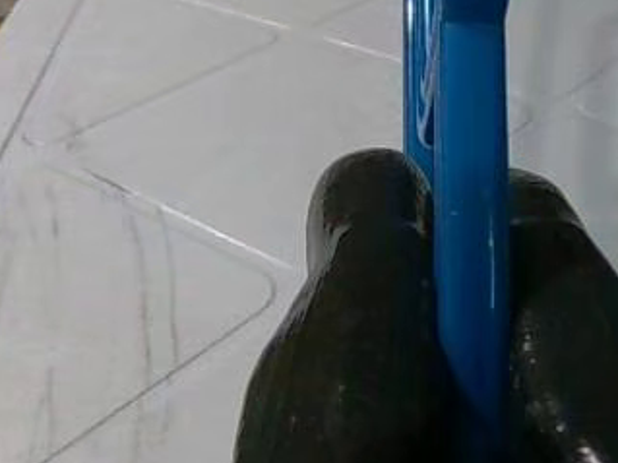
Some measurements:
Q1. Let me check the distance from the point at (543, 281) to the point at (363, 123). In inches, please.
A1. 7.4 in

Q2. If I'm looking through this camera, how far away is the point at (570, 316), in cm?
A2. 6.3 cm

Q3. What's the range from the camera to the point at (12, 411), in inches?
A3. 7.0 in

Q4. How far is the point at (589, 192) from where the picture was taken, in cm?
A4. 21.1 cm

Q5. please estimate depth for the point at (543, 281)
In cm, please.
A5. 6.6 cm

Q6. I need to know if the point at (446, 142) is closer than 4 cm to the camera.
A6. No

